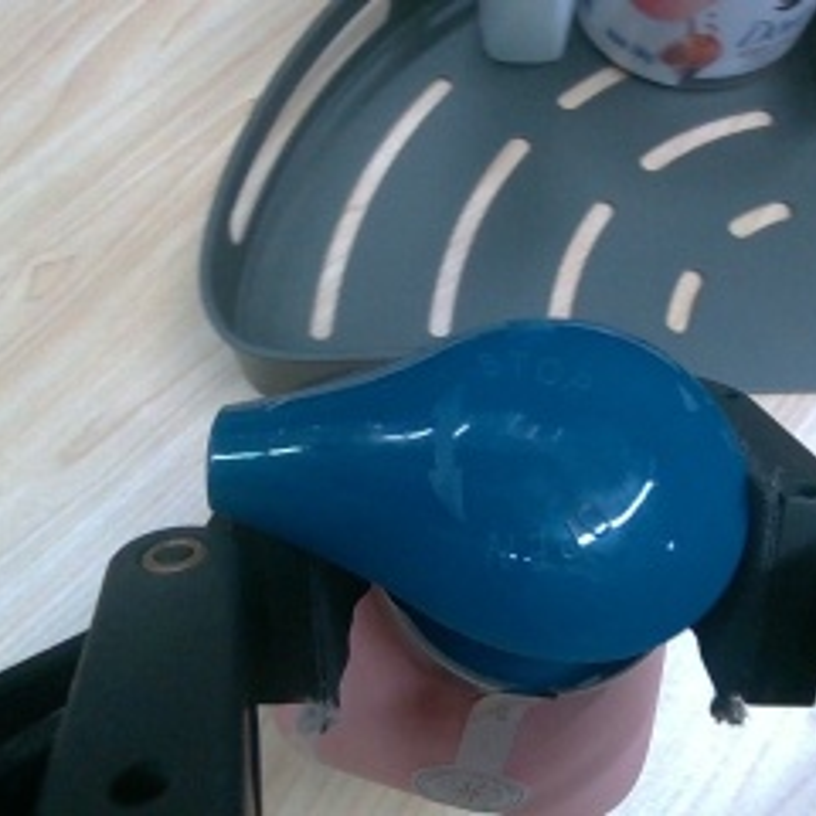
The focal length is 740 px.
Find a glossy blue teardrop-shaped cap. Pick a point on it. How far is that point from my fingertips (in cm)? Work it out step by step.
Where the fingertips would meet: pixel (508, 421), depth ≈ 11.2 cm
Glossy blue teardrop-shaped cap: pixel (508, 474), depth ≈ 7.6 cm
Forward = object depth - fingertip depth = 7.6 - 11.2 = -3.6 cm
Right of the fingertips ≈ -0.3 cm
Down from the fingertips ≈ 0.5 cm
Straight-line distance = √(forward² + right² + down²) = √((-3.6)² + (-0.3)² + 0.5²) = 3.6 cm
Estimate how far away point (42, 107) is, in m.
0.283
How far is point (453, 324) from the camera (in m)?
0.253
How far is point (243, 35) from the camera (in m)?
0.294
